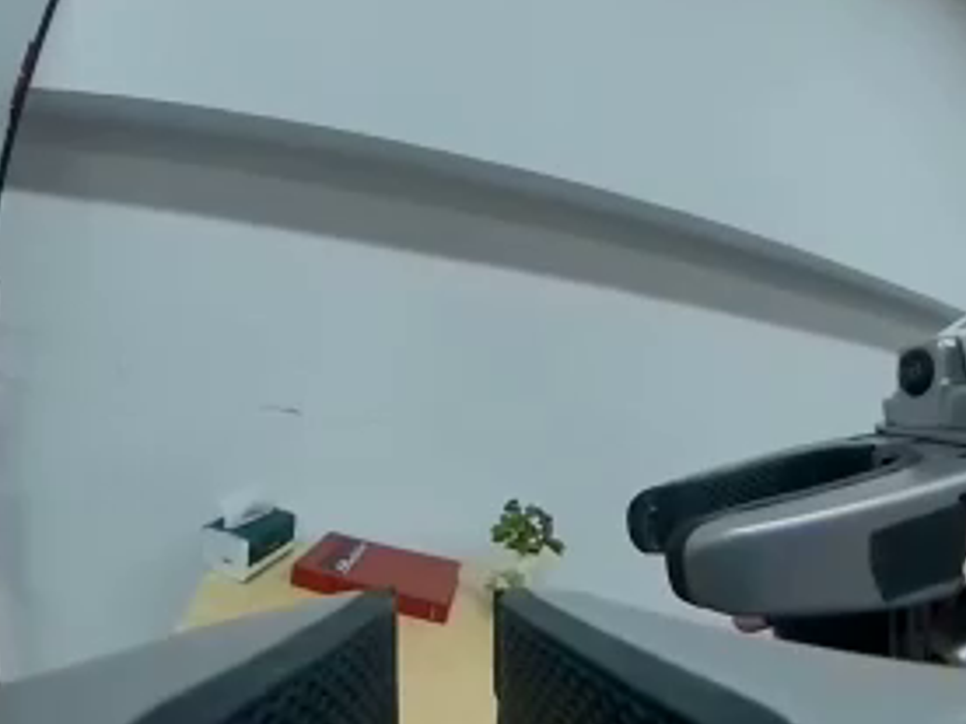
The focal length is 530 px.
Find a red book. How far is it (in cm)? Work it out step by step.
Pixel: (337, 568)
Endpoints: (297, 558), (451, 593)
Apparent size = sqrt((451 - 297)^2 + (593 - 558)^2) = 158 px
True size: about 24.6 cm
Distance from the camera = focal length * true size / apparent size = 530 * 24.6 / 158 = 82.5 cm
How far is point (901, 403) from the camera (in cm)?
16.6
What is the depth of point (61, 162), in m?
0.851
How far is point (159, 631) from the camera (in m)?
0.900
